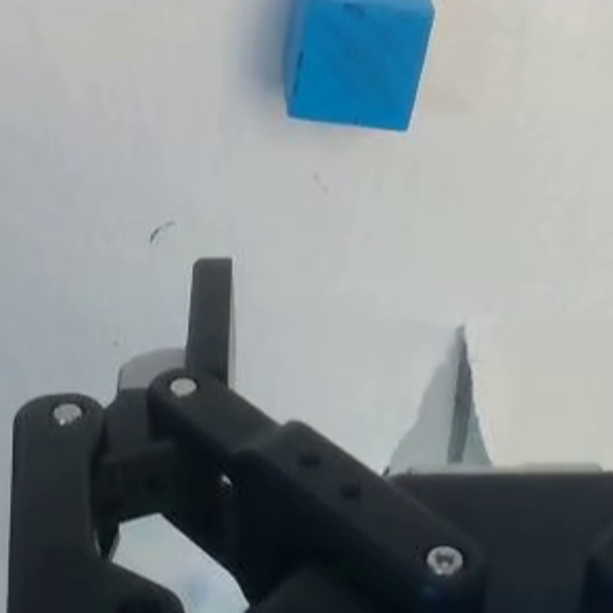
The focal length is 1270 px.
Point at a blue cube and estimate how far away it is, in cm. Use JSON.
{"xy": [360, 28], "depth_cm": 48.1}
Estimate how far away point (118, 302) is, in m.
0.619
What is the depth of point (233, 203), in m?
0.586
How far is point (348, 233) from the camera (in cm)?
59.7
